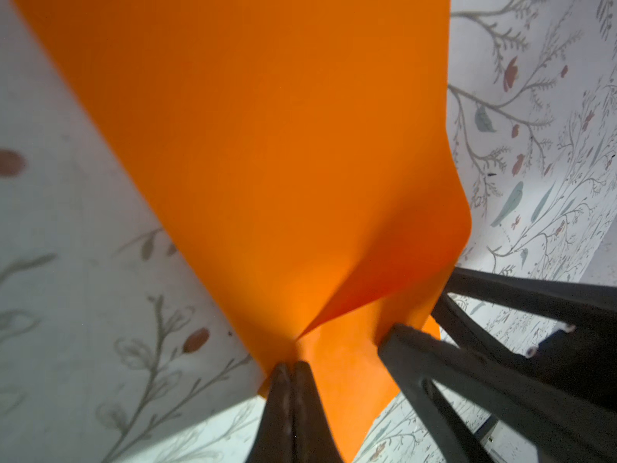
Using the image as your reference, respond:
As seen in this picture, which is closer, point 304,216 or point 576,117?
point 304,216

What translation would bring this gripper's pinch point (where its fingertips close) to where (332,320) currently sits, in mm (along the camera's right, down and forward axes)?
(14, -19, 2)

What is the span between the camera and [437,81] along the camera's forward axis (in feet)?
0.288

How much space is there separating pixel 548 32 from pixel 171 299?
179mm

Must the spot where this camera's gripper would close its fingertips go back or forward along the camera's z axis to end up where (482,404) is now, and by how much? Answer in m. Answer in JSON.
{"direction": "back", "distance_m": 0.018}

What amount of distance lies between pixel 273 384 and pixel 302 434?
0.069ft

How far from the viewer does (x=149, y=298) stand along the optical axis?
5.9 cm

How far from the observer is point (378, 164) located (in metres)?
0.085

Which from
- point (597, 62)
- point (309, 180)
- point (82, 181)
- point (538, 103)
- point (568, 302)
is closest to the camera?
point (82, 181)

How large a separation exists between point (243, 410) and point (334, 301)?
1.91 inches

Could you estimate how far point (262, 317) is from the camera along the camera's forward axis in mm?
79

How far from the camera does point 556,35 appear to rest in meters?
0.123

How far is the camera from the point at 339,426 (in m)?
0.124

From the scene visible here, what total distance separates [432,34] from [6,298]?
11.9 cm

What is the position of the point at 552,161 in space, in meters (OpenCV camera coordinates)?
(0.161, -0.044, 0.181)

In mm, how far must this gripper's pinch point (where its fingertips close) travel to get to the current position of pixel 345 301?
32

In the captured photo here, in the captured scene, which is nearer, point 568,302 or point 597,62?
point 568,302

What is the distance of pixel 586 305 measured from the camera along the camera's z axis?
9.7 cm

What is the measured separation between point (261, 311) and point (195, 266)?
2.6cm

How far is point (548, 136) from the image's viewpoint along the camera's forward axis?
0.526 ft

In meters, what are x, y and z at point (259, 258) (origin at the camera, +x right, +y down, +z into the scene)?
(-0.014, 0.007, 0.071)

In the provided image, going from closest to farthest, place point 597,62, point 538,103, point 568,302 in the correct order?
point 568,302
point 538,103
point 597,62

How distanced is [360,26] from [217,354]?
0.092m

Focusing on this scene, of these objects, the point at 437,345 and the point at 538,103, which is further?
the point at 538,103

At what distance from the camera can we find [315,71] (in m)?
0.062

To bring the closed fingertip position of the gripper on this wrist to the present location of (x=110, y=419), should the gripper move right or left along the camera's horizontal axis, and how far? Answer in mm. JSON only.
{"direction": "left", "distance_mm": 45}

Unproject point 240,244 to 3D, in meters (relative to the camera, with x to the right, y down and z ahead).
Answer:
(-0.018, 0.003, 0.066)
